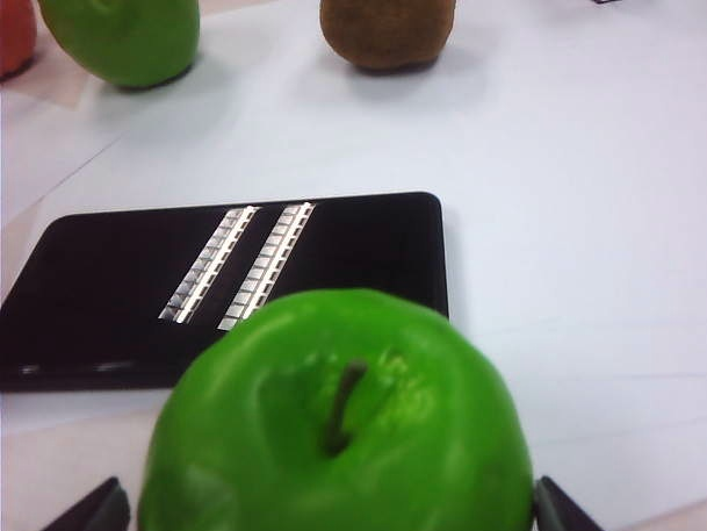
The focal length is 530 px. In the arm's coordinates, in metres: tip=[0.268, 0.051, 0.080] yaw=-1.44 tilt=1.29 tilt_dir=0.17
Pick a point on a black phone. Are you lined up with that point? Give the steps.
Black phone: pixel (222, 284)
Going straight down, the gripper lands at: (328, 482)
Offset right in the image ≈ -0.056 m
Offset up in the image ≈ 0.090 m
Image right, in the arm's axes = (cos(yaw), sin(yaw)) = (cos(-1.44), sin(-1.44)) = (0.130, -0.991)
Image up, in the arm's axes = (-sin(yaw), cos(yaw)) = (0.991, 0.130)
Move = offset right × image right + offset up × image up = -0.056 × (0.130, -0.991) + 0.090 × (0.991, 0.130) = (0.082, 0.067) m
Target = tip + move = (0.268, 0.051) + (0.082, 0.067) = (0.350, 0.118) m
Length of the move = √(0.082² + 0.067²) = 0.106 m
Lined up (within 0.02 m)? 0.106 ≥ 0.02, so no
